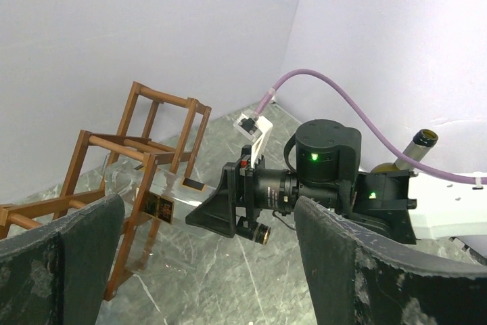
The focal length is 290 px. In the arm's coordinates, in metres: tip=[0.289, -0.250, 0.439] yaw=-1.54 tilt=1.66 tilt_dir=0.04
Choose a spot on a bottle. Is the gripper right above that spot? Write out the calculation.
Bottle: at (425, 139)
Going straight down, the gripper lands: below the picture
Gap right in the picture ≈ 0.318 m
Gap up in the picture ≈ 0.235 m
Picture right, in the arm's axes = (cos(yaw), sin(yaw)) = (cos(-1.54), sin(-1.54)) = (0.031, -1.000)
Picture up, in the arm's axes = (-sin(yaw), cos(yaw)) = (1.000, 0.031)
Move = gap right × picture right + gap up × picture up = 0.318 × (0.031, -1.000) + 0.235 × (1.000, 0.031) = (0.245, -0.311) m
Goal = tip + move = (0.289, -0.250) + (0.245, -0.311) = (0.534, -0.561) m
Length of the move = √(0.245² + (-0.311)²) = 0.396 m
Lined up (within 0.02 m)? 0.396 ≥ 0.02, so no
